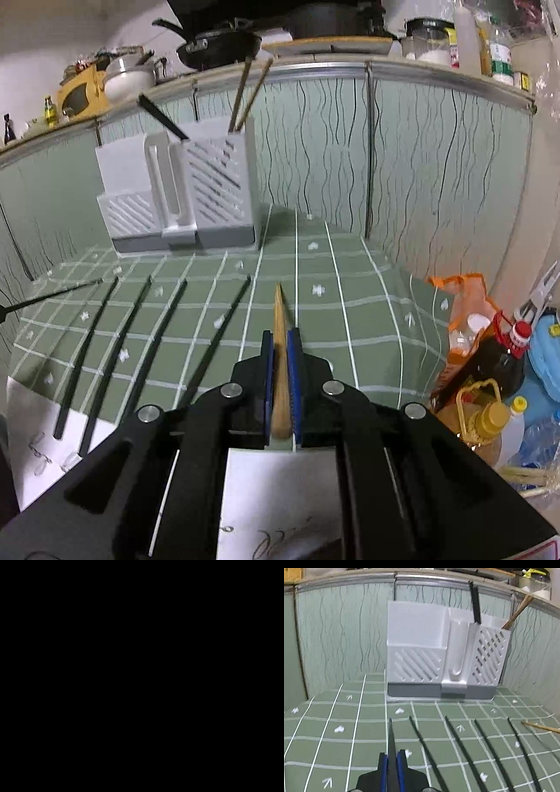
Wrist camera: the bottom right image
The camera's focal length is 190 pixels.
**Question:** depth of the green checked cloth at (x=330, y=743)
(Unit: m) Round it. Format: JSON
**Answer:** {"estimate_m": 0.23}

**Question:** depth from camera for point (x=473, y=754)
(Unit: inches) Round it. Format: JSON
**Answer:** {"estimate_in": 10}

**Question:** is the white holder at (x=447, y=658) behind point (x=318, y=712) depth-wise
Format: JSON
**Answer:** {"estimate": true}

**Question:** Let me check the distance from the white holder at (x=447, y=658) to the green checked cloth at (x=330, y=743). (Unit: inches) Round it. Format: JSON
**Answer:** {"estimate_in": 10}

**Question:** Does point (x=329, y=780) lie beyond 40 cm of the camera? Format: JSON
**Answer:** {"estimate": false}

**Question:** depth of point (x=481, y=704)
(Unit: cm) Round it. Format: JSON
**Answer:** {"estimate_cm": 39}

